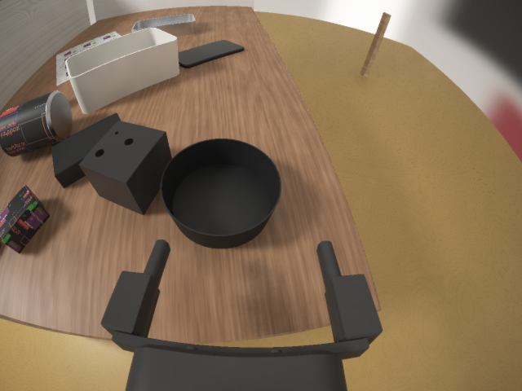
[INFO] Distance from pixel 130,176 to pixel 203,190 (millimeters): 80
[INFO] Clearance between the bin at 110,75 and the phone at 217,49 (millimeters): 7
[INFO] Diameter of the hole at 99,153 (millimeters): 10
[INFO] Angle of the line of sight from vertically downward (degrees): 35
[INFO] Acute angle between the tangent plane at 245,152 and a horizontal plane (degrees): 84
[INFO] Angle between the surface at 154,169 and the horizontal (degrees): 90
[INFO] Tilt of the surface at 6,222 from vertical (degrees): 90
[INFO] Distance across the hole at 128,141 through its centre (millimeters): 10
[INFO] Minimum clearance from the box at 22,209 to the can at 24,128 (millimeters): 76
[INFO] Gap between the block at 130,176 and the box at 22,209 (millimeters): 69
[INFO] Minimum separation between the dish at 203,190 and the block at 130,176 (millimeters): 13
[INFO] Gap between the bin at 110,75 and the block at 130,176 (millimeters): 141
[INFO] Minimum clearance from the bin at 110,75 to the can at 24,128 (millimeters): 18
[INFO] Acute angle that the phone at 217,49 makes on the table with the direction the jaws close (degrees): 47
